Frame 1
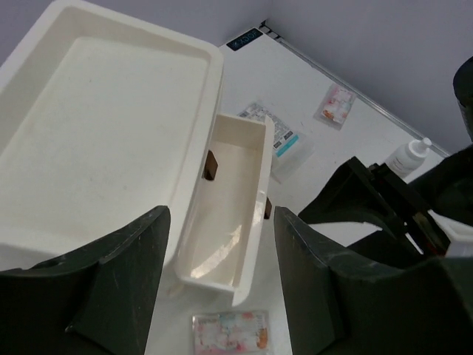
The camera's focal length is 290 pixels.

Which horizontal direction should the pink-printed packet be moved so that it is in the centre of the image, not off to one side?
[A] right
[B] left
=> B
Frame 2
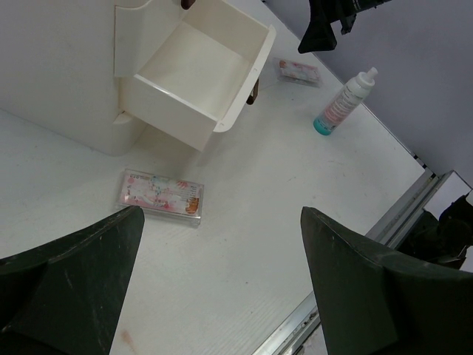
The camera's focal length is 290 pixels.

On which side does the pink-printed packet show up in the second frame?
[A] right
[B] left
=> B
